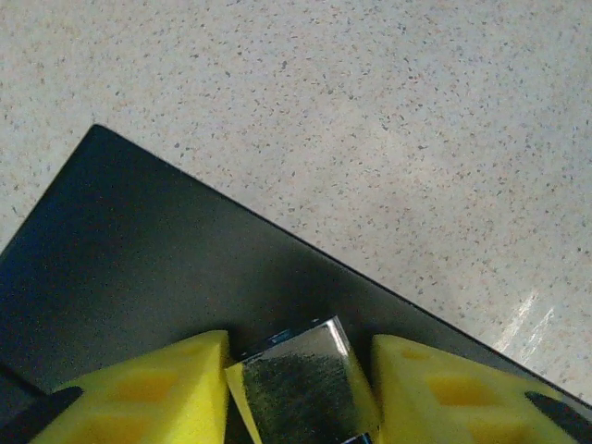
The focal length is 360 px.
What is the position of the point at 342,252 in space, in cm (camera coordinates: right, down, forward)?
(3.5, 2.4, 27.2)

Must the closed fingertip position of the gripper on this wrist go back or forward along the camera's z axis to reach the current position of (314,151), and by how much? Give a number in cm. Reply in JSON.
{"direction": "forward", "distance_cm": 19.0}

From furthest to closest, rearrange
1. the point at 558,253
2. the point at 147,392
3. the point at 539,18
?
the point at 539,18 → the point at 558,253 → the point at 147,392

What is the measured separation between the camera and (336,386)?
84mm

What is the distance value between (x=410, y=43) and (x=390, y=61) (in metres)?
0.02

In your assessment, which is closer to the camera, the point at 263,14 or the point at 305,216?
the point at 305,216

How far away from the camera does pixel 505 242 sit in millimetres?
269

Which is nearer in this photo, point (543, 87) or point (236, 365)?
point (236, 365)

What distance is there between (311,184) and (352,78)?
94mm

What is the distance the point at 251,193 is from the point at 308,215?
0.157 feet

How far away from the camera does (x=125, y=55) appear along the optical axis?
300 mm

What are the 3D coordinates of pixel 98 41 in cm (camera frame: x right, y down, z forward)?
(-16.8, -15.3, 30.2)

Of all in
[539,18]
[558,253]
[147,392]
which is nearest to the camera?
[147,392]

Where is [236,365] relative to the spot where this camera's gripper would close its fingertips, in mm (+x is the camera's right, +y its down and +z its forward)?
(-15, -2, -12)

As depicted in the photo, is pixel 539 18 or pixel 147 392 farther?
pixel 539 18

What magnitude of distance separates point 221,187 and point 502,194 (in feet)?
0.71

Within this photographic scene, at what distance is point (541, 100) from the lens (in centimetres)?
28.3

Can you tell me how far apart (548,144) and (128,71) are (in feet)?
1.13

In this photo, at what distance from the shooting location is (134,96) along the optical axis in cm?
29.4

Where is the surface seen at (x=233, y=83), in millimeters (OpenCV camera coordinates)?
(-51, -112, 293)

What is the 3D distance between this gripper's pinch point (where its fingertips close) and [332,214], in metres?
0.19

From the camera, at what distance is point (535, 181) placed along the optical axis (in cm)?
27.4

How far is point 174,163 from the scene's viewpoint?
28.6 cm

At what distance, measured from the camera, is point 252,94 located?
0.955 feet

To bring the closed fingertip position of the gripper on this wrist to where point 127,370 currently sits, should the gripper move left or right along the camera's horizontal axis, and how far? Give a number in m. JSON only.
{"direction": "left", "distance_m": 0.036}

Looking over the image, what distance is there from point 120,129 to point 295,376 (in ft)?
0.90

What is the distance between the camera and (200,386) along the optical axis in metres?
0.07
